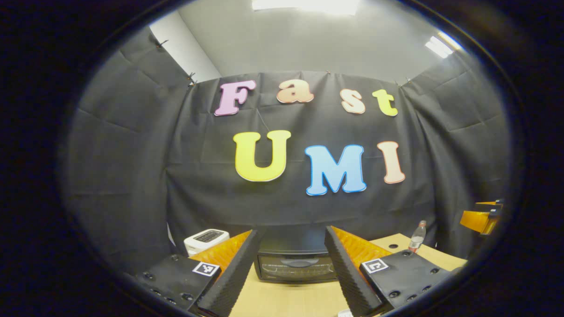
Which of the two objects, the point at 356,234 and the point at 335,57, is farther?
the point at 335,57

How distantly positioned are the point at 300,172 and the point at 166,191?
2.967 feet

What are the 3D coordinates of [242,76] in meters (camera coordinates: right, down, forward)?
(-0.377, -0.858, 1.158)

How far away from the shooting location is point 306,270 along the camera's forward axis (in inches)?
14.12

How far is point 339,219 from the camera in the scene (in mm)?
770

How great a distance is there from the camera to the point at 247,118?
0.992 metres

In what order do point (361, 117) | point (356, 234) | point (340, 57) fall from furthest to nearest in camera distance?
1. point (340, 57)
2. point (361, 117)
3. point (356, 234)

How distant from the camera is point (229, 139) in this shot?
3.084 ft

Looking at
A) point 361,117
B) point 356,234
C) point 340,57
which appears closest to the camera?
point 356,234

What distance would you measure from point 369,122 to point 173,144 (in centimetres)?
143.2

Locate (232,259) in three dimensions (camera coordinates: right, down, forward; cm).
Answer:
(-3.8, 8.5, 8.3)

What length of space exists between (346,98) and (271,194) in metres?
0.981

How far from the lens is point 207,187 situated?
847mm

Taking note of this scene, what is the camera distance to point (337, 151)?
881 millimetres

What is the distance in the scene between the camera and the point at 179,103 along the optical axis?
3.033 ft

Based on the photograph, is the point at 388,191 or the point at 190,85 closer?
the point at 388,191

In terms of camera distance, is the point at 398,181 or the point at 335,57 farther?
the point at 335,57

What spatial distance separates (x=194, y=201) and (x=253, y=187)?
0.429 m

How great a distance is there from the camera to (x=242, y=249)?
10.4cm

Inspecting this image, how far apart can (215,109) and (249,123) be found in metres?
0.328

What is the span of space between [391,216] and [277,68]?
272.2 cm

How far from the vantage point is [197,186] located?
0.844 meters

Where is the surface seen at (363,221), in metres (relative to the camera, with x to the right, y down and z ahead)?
(0.494, 0.435, 0.744)
